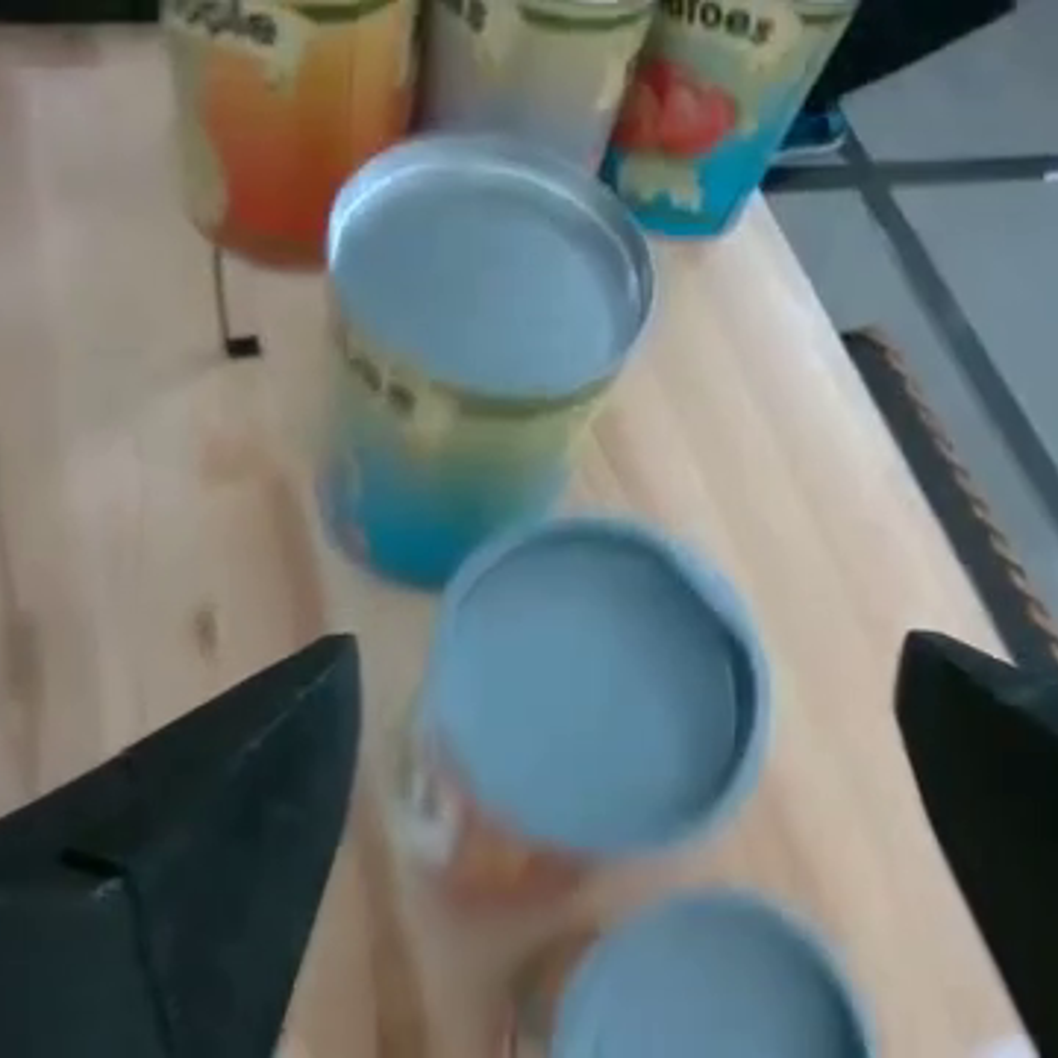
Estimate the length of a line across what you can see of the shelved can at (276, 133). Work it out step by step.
Real span ≈ 6.2 cm
Opposite edges: (177, 133), (404, 133)
Span in pixels = 404 - 177 = 227 px
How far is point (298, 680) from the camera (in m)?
0.091
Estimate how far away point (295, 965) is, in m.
0.087
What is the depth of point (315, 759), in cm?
9.0
